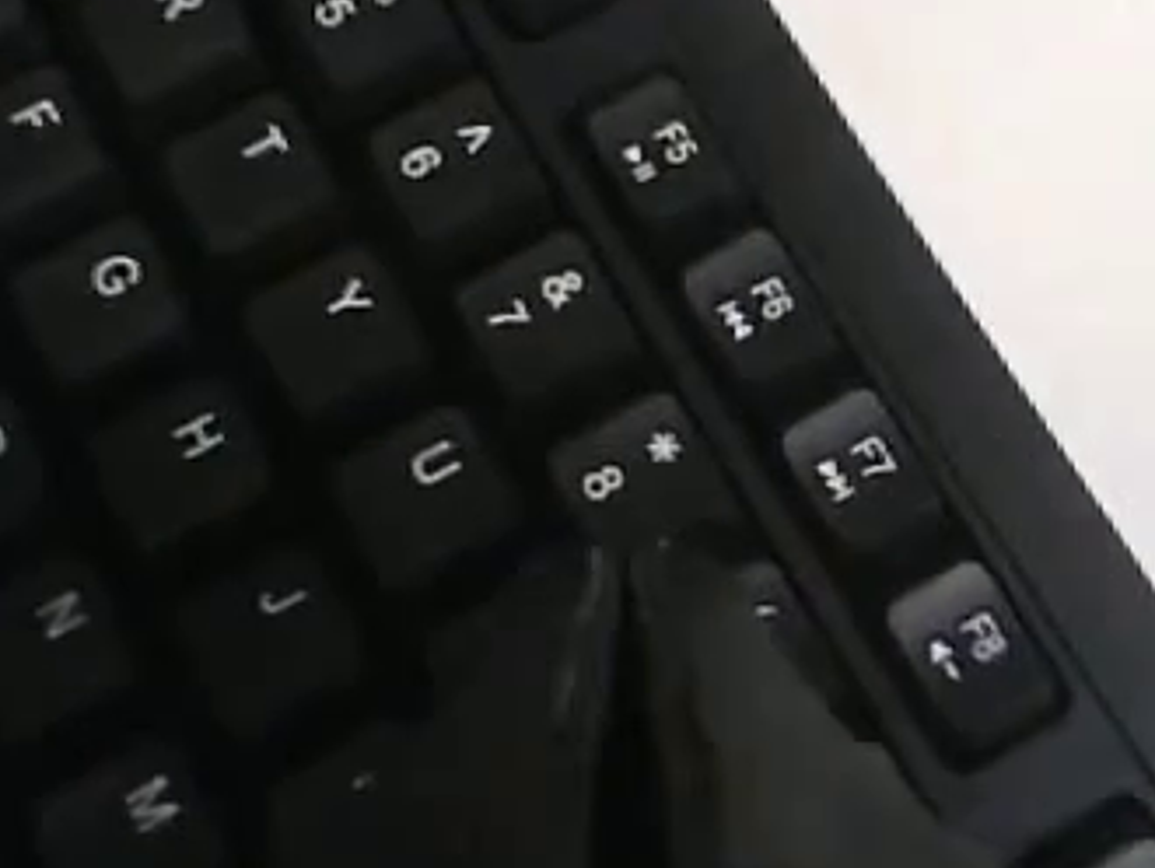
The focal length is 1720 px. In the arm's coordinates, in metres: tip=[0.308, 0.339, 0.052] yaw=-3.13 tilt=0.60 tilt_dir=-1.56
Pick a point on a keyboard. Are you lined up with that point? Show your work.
Keyboard: at (162, 155)
Going straight down, the gripper lands at: (607, 747)
Error right in the picture ~ -0.046 m
Error up in the picture ~ 0.060 m
Picture right, in the arm's axes = (cos(yaw), sin(yaw)) = (cos(-3.13), sin(-3.13)) = (-1.000, -0.012)
Picture up, in the arm's axes = (-sin(yaw), cos(yaw)) = (0.012, -1.000)
Move = error right * picture right + error up * picture up = -0.046 * (-1.000, -0.012) + 0.060 * (0.012, -1.000) = (0.047, -0.059) m
New position = tip + move = (0.308, 0.339) + (0.047, -0.059) = (0.355, 0.280) m
Distance to move = sqrt(0.047**2 + (-0.059)**2) = 0.075 m
Lined up (within 0.02 m)? 0.075 >= 0.02, so no
